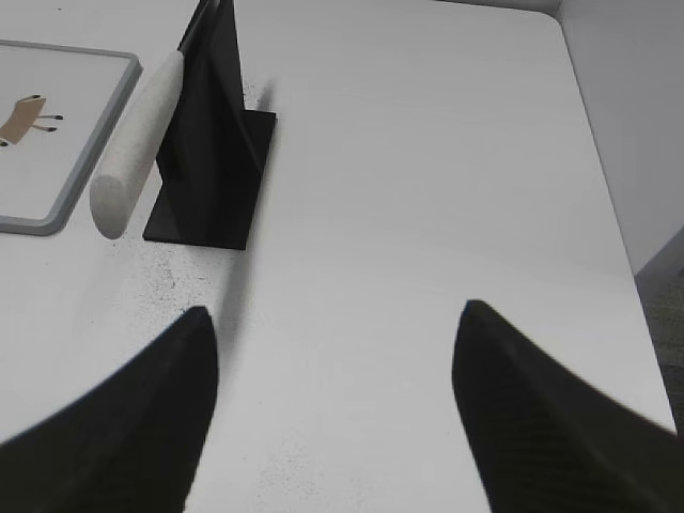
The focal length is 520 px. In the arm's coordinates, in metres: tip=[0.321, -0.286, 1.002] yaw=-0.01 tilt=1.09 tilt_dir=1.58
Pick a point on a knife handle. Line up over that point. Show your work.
Knife handle: pixel (135, 150)
Spot straight below the gripper: below the image
Error right in the image ≈ -0.099 m
Error up in the image ≈ 0.141 m
Image right, in the arm's axes = (cos(yaw), sin(yaw)) = (cos(-0.01), sin(-0.01)) = (1.000, -0.010)
Image up, in the arm's axes = (-sin(yaw), cos(yaw)) = (0.010, 1.000)
Move = error right × image right + error up × image up = -0.099 × (1.000, -0.010) + 0.141 × (0.010, 1.000) = (-0.098, 0.142) m
New position = tip + move = (0.321, -0.286) + (-0.098, 0.142) = (0.223, -0.144) m
Length of the move = √((-0.098)² + 0.142²) = 0.173 m
Lined up before moving (within 0.02 m)? 0.173 ≥ 0.02, so no
